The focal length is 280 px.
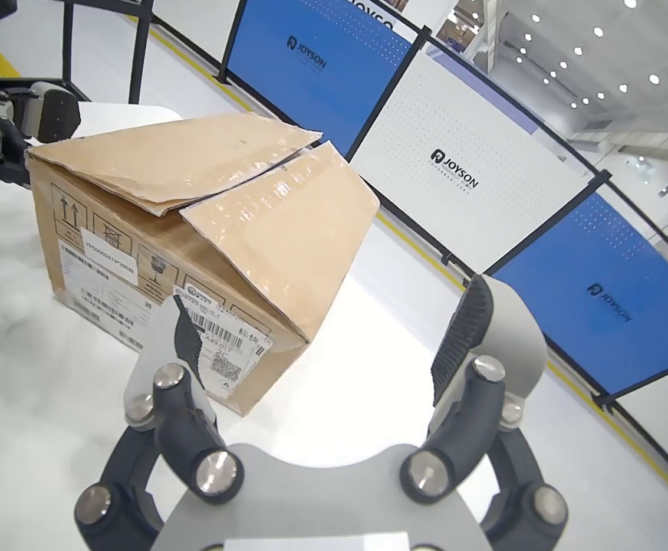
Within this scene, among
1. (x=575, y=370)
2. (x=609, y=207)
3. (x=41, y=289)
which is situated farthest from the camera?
(x=575, y=370)

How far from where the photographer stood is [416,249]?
7.568ft

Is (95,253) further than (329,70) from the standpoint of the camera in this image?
No

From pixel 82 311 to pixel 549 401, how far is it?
2.450m

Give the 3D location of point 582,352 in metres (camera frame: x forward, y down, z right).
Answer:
(2.267, 0.640, 2.004)

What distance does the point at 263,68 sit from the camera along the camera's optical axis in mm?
2405

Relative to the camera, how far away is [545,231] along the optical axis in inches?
80.35

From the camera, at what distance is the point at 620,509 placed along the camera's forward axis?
1.526m

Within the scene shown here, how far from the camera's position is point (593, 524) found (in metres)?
1.344

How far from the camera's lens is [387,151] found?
230.5 centimetres

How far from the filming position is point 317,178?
335 mm

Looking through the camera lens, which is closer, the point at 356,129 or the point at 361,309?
the point at 361,309

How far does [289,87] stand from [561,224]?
2.408 m

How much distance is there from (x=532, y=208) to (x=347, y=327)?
2.168 m

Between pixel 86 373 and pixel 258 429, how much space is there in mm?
172

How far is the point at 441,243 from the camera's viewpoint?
2443mm

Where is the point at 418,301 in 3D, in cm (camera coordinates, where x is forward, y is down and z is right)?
(182.9, 18.8, 51.0)
